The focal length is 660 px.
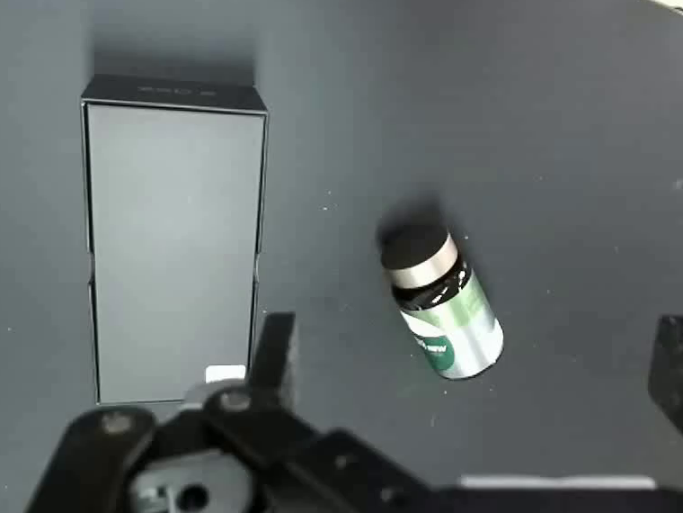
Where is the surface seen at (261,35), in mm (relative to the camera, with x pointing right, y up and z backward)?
(-53, 145, -436)

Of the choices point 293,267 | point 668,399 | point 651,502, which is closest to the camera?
point 651,502

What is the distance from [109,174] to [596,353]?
470mm

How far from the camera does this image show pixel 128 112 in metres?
0.36

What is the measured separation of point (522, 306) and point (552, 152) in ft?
0.46

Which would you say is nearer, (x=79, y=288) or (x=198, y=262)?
(x=198, y=262)

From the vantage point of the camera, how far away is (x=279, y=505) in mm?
95

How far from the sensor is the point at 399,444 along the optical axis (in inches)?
24.09

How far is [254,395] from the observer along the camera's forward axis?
0.12m

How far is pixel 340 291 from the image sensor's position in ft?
1.74

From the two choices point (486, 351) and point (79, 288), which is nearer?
point (79, 288)

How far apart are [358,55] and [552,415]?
1.317ft

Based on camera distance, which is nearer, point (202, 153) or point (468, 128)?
point (202, 153)

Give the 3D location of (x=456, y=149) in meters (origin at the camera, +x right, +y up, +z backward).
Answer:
(0.087, 0.081, -0.501)

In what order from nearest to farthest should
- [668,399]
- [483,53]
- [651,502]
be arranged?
[651,502], [668,399], [483,53]

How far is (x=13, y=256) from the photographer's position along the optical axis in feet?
1.51

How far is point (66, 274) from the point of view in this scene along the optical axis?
1.550ft

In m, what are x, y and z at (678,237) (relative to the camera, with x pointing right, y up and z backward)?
(0.303, 0.017, -0.587)

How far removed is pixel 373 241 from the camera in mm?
517

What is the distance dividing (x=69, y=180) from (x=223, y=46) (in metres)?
0.14

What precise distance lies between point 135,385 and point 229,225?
12.6cm

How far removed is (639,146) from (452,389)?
263 mm

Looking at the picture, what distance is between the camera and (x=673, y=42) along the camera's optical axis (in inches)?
19.87
